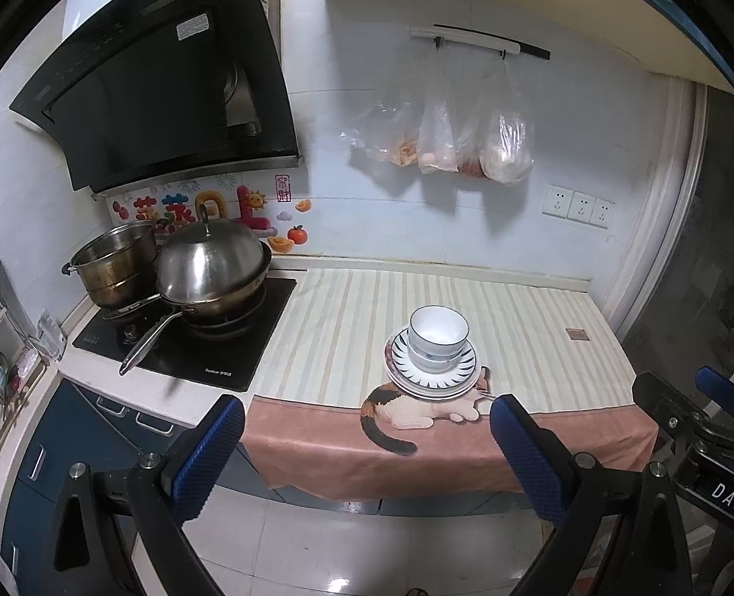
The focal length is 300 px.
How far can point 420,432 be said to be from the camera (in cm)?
51.6

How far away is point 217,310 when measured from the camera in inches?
24.19

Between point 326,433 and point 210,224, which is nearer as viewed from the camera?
point 326,433

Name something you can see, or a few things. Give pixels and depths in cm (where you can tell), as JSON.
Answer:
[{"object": "steel pot", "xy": [116, 264], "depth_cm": 60.6}, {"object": "lidded wok", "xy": [211, 270], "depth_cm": 59.2}, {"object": "range hood", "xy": [166, 78]}, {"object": "black hob", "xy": [191, 349], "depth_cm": 65.4}]

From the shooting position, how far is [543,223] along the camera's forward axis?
2.555 ft

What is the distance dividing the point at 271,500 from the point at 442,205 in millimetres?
1265

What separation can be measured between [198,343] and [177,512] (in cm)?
71.7

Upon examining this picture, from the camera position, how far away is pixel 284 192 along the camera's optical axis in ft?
2.640

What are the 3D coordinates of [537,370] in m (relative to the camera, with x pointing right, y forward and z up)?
(0.411, 0.630, -0.170)

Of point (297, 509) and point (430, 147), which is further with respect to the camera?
point (297, 509)

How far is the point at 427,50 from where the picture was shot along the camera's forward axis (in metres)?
0.514

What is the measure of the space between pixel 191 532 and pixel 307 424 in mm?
1020

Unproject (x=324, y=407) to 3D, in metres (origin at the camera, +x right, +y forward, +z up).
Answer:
(-0.082, 0.560, -0.214)

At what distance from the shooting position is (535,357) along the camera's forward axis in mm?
659

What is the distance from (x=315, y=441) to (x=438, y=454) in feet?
0.735

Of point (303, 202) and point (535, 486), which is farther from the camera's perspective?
point (303, 202)

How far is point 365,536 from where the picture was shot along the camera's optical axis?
91.0 cm

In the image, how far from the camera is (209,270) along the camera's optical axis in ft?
1.935
